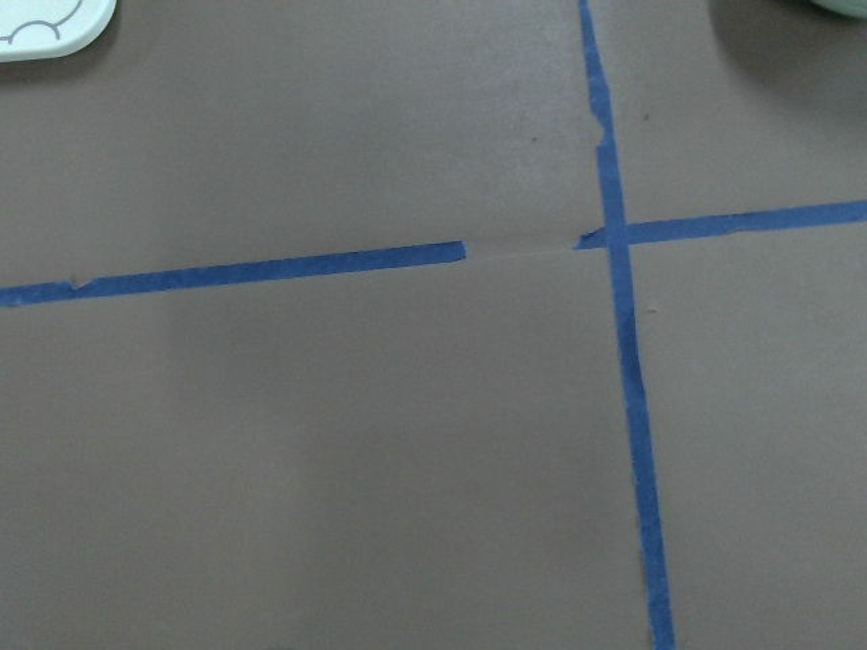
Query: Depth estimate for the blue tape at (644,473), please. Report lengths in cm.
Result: 28.4cm
